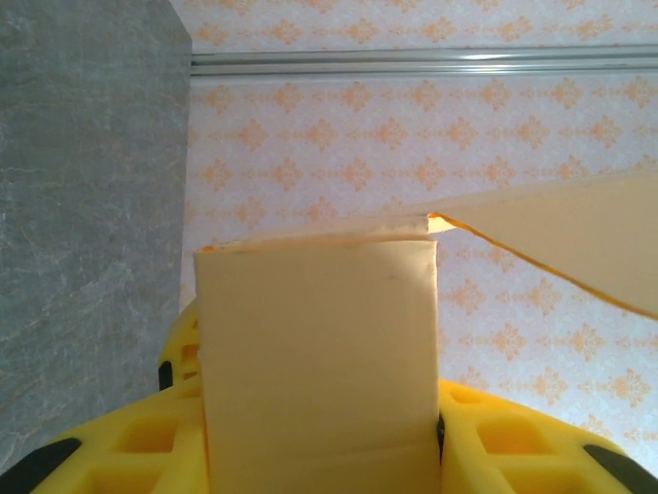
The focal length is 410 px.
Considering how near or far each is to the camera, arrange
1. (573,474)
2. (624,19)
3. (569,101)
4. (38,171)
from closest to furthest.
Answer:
(573,474), (38,171), (624,19), (569,101)

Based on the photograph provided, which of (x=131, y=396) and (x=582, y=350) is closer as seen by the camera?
(x=131, y=396)

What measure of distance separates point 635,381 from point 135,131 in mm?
827

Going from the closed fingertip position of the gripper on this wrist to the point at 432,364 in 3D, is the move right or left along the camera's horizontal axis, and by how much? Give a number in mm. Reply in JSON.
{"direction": "right", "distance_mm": 17}

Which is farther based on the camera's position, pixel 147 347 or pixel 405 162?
pixel 405 162

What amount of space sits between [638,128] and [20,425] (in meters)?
0.939

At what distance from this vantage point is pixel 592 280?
0.068 m

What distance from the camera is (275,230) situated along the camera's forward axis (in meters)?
0.693

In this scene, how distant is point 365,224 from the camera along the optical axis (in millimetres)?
67

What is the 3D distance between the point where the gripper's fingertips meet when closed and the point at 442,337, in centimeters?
61.2

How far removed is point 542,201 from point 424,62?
71.7cm

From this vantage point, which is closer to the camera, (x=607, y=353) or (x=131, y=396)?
(x=131, y=396)

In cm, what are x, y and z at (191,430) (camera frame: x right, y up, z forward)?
(-2.2, -3.1, 6.8)

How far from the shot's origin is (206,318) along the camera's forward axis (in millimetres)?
64

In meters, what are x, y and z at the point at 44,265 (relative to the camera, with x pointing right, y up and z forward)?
(-0.237, -0.014, 0.339)

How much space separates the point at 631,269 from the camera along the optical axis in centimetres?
6.8

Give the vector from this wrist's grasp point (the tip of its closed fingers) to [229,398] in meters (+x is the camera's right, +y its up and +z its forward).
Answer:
(-0.017, 0.010, -0.028)

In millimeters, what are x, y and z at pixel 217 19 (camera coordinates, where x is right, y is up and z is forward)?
(-167, 358, 628)

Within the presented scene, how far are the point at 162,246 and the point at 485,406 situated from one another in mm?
557

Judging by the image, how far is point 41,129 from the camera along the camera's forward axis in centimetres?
33.5

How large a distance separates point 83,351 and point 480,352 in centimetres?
56.2

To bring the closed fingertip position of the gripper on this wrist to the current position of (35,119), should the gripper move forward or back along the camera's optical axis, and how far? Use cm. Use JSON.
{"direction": "forward", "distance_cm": 23.5}

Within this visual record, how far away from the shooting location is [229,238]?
2.270 feet

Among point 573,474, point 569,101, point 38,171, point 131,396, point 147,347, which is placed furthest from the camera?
point 569,101

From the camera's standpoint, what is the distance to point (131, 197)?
48.0 cm

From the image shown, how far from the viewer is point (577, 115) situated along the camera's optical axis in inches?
27.60

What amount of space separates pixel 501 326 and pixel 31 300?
2.075 feet
